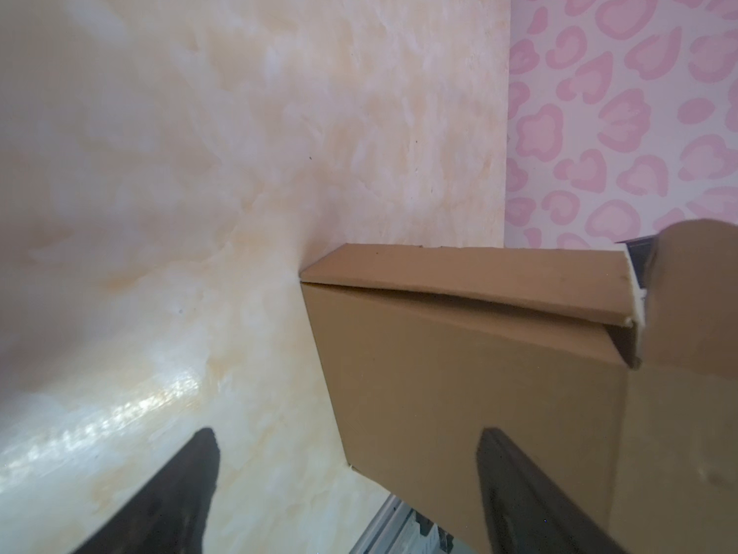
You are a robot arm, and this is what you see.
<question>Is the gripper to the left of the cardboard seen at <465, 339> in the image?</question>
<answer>yes</answer>
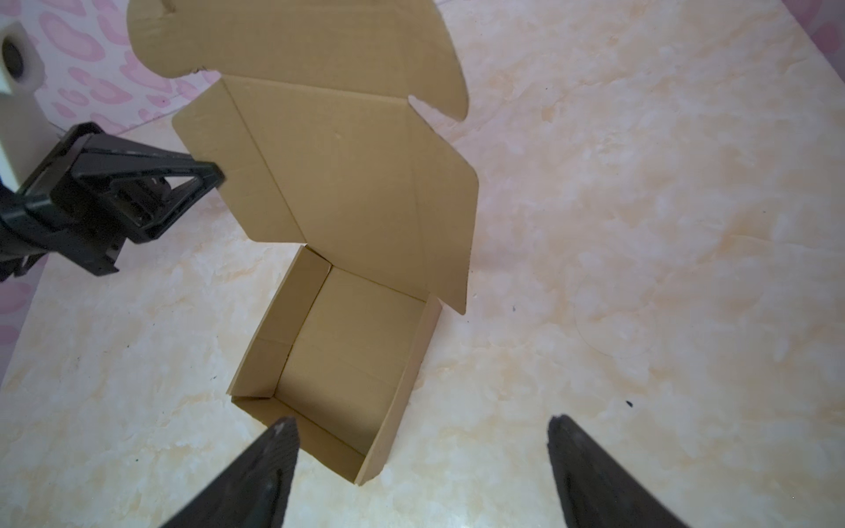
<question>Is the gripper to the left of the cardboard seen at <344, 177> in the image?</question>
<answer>no</answer>
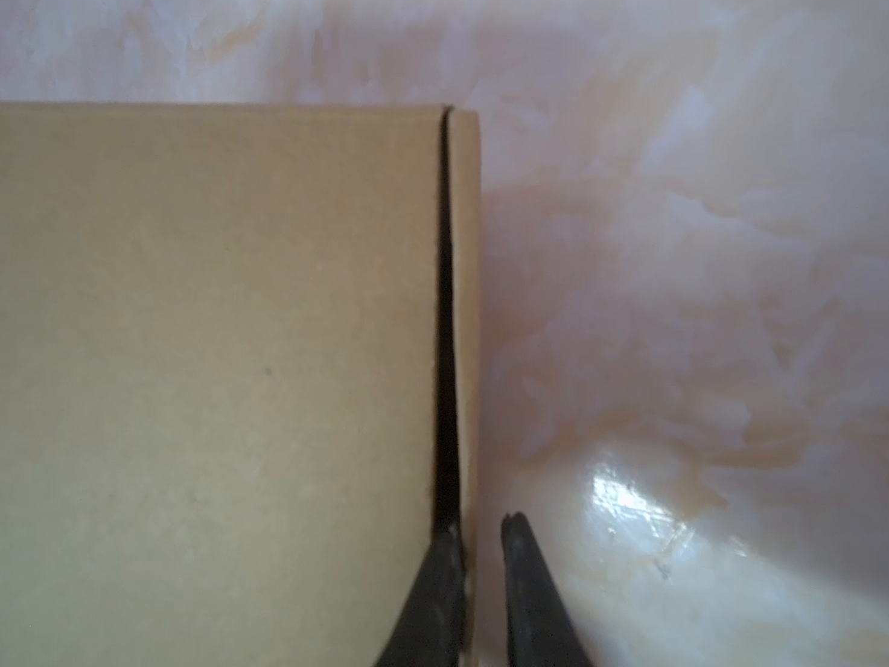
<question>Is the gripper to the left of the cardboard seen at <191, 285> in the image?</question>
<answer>no</answer>
